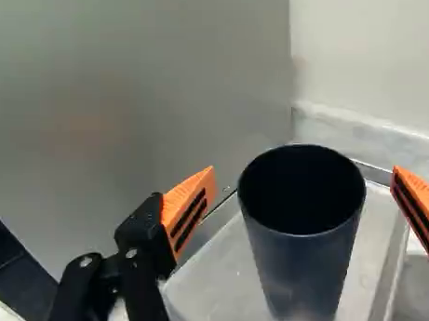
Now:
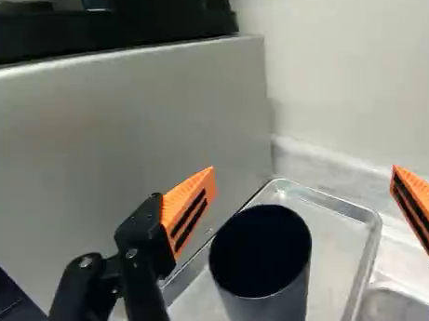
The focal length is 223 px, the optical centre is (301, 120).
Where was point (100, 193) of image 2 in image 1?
[105, 118]
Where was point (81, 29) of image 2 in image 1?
out of view
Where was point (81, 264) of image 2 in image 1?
on the gripper
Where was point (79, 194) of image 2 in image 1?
[78, 115]
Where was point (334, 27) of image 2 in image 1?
out of view
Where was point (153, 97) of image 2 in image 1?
[166, 10]
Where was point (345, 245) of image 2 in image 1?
[376, 210]
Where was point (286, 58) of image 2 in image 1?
[311, 5]
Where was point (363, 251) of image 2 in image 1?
[396, 217]
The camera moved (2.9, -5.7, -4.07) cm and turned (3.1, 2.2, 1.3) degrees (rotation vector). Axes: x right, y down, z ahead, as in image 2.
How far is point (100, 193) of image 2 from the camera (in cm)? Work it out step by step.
Match in image 1: (105, 118)
Lens distortion: small
Corrected for the turn = (105, 118) rotated by (-3.1, -2.2, -1.3) degrees = (89, 135)
Disparity in y = 135 - 193 = -58 px
Pixels from centre = 135 - 120 = 15 px
Depth = (focal length · move down - pixels from centre · move ahead) / disparity = (223 · (-5.7) - 15 · (-4.07)) / (-58) = (-1271.1 - (-61.05)) / (-58) = -1210.05 / (-58) = 20.9 cm
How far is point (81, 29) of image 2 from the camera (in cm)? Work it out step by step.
Match in image 1: out of view, so can't triangulate
Depth by eye ≈ 19.2 cm
